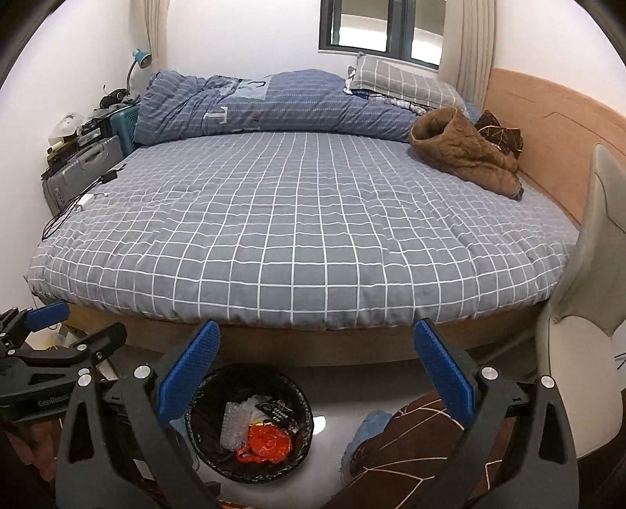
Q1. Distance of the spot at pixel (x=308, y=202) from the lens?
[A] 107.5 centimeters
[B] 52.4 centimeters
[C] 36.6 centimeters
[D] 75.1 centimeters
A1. B

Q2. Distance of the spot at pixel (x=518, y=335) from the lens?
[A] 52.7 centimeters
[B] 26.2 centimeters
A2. A

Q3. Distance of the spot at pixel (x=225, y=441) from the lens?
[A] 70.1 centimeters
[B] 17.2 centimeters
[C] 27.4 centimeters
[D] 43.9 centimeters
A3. D

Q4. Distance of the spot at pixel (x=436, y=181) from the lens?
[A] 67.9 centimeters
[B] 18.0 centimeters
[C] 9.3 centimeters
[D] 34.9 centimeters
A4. A

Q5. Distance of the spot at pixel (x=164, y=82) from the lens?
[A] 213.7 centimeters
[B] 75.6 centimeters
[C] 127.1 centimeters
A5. B

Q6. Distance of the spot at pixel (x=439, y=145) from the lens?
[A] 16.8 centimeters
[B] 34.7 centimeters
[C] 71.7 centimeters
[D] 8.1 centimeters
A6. C

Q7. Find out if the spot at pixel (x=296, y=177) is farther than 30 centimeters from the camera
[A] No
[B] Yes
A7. B

